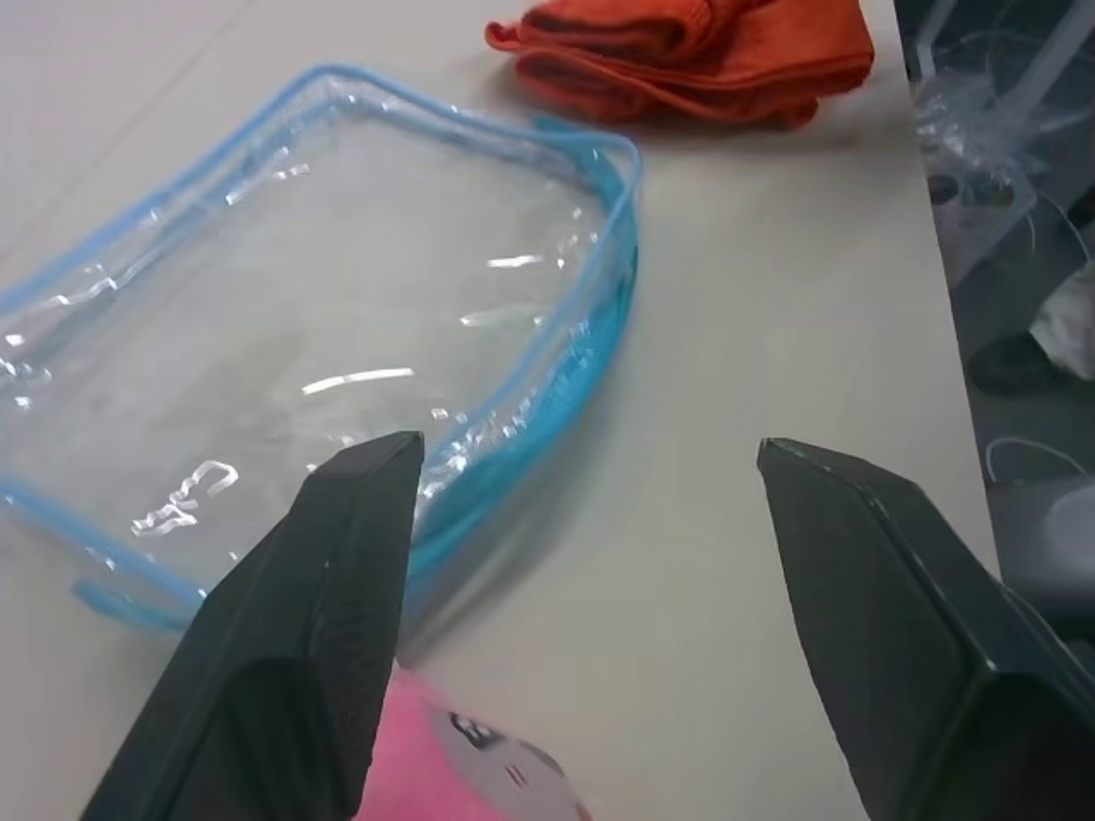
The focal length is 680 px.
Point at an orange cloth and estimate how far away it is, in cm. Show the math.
Pixel: (728, 60)
Opposite edges: (517, 63), (871, 63)
Span in pixels = 871 - 517 = 354 px
Physical span ≈ 16.7 cm
Depth = focal length * physical span / span in pixels = 680 * 16.7 / 354 = 32.1 cm
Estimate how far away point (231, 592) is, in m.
0.07
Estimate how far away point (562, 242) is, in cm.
28.6
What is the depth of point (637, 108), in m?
0.33
